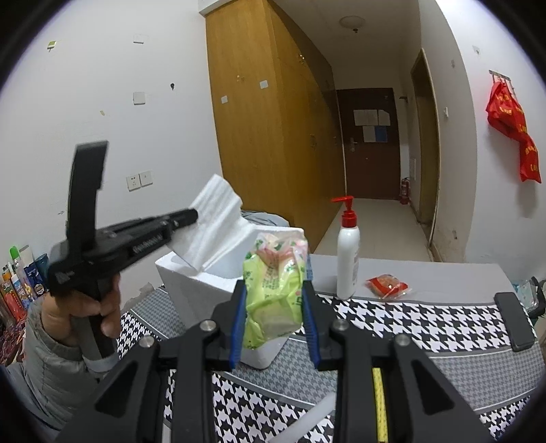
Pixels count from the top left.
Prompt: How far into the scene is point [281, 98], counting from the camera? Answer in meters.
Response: Point [281, 98] sits about 1.263 m away.

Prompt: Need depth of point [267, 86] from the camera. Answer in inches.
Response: I'd estimate 47.8 in.

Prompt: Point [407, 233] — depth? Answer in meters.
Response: Its depth is about 2.139 m.

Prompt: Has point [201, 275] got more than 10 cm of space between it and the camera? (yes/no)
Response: yes

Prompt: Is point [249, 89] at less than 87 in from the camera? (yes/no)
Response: yes

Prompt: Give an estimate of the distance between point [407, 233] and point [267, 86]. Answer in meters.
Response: Close to 2.158 m.

